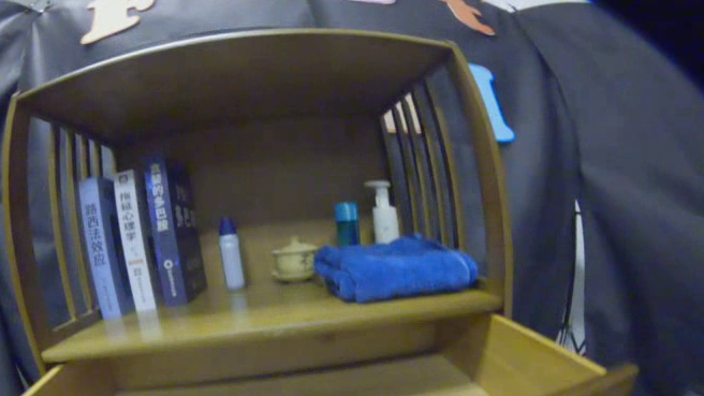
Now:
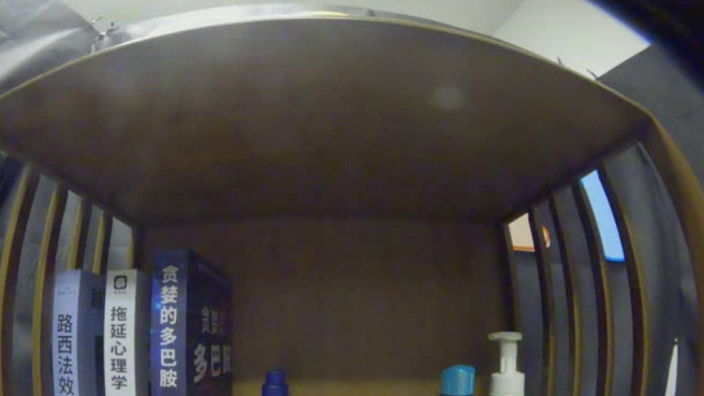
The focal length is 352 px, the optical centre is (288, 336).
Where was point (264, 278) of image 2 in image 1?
[209, 166]
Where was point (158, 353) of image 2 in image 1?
[154, 213]
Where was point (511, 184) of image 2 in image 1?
[375, 93]
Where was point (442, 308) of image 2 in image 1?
[337, 172]
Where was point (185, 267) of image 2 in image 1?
[163, 163]
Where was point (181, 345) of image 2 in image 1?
[168, 205]
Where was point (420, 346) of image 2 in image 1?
[323, 197]
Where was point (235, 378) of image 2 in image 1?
[200, 231]
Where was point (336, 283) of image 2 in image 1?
[259, 163]
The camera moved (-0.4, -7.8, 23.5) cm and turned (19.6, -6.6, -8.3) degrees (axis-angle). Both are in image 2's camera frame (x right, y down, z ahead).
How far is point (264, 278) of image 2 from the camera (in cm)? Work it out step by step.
Same point in image 1: (209, 166)
Lens distortion: too large to triangulate
Depth by eye ≈ 46.4 cm
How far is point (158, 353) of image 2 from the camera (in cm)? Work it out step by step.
Same point in image 1: (154, 213)
Lens distortion: too large to triangulate
Depth by eye ≈ 30.0 cm
